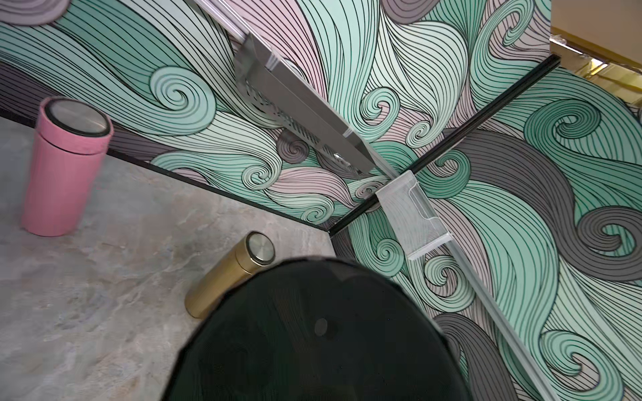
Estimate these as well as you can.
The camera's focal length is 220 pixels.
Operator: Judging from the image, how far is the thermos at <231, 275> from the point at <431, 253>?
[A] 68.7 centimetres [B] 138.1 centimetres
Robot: [A] 68.7 centimetres
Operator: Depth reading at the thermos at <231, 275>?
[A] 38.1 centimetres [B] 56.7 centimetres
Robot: [A] 38.1 centimetres
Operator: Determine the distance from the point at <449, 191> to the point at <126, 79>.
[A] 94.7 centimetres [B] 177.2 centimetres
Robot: [A] 94.7 centimetres
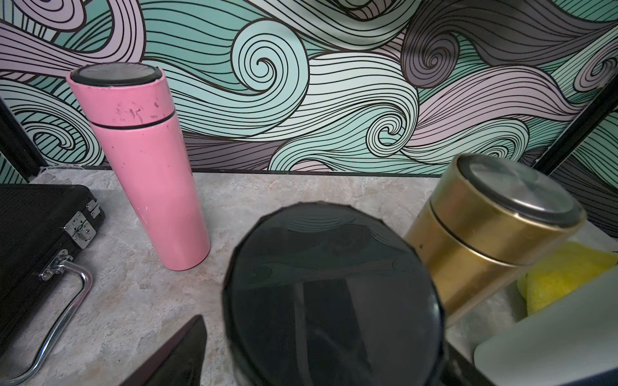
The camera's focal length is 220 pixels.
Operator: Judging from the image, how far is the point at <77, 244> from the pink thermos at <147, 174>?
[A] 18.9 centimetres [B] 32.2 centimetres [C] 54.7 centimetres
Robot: [A] 18.9 centimetres
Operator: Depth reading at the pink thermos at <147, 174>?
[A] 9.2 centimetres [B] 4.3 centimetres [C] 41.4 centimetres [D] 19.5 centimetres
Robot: [D] 19.5 centimetres
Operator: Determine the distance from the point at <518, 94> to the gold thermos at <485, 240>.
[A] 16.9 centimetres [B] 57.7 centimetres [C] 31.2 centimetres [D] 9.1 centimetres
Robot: [B] 57.7 centimetres
